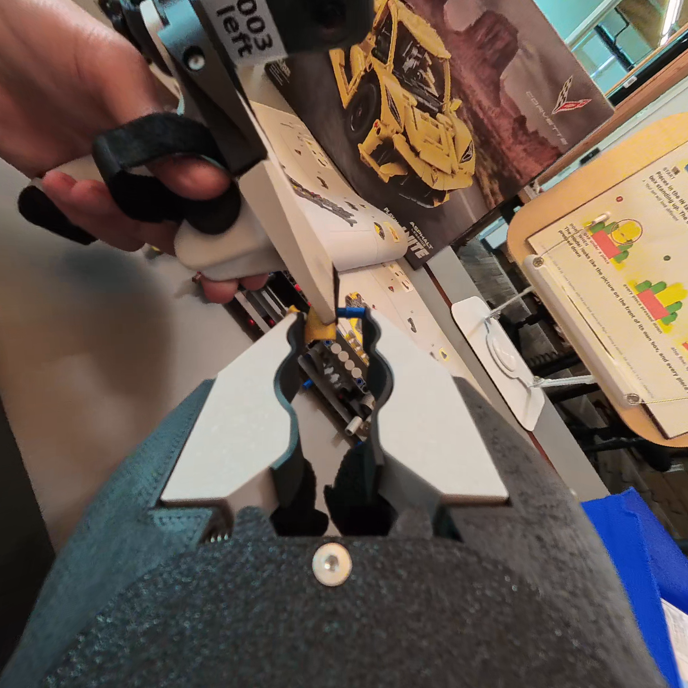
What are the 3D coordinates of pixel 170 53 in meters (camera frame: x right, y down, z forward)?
(-0.060, -0.100, 0.108)

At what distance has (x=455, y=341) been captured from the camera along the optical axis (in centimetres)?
46.5

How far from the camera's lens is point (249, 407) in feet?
0.27

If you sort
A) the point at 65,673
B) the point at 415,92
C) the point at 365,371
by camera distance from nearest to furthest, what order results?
the point at 65,673 < the point at 365,371 < the point at 415,92

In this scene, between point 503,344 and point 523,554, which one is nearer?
point 523,554

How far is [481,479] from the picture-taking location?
0.07 m

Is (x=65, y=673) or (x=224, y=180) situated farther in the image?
(x=224, y=180)

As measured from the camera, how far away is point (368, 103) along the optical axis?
16.83 inches

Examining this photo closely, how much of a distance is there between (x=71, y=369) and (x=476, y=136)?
0.46 meters

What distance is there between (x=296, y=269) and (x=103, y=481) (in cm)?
13.8

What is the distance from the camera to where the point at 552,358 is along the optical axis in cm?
174.5

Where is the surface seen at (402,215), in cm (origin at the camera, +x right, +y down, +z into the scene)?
(8.6, -18.8, 46.3)

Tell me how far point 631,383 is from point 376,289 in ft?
1.04

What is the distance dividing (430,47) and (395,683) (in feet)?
1.71

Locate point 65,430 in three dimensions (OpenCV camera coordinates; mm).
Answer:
(-133, 41, 148)

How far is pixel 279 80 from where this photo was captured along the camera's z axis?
1.549ft

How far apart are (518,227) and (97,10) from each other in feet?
1.68

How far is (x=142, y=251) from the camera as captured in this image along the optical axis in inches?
8.54

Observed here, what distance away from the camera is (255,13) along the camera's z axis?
154 mm

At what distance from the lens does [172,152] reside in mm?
112

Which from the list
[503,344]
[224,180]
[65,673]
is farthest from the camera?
[503,344]

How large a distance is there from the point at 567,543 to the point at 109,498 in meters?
0.09

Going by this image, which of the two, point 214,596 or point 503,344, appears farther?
point 503,344
